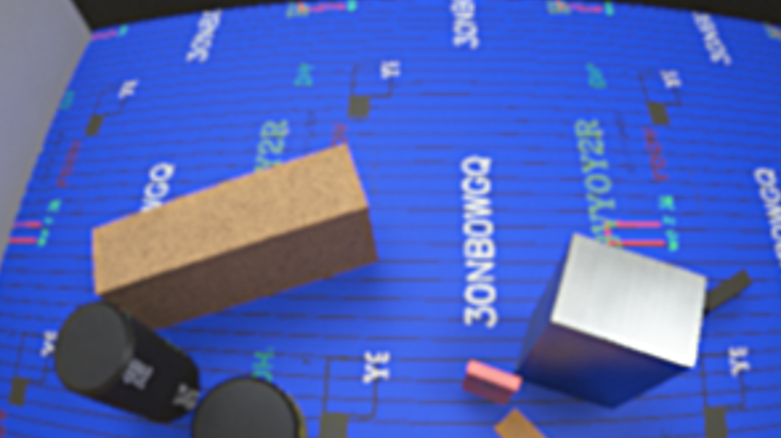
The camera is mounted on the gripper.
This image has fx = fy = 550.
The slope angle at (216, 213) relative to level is 0°.
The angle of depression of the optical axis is 61°.
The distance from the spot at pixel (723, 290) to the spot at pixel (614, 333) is 198 millimetres.
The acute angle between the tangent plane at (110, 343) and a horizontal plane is 1°.
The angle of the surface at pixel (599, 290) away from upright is 90°.
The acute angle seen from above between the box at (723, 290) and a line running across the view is 23°.
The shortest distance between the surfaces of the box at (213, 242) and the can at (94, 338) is 18 millimetres.
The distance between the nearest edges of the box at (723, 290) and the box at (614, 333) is 67 millimetres.
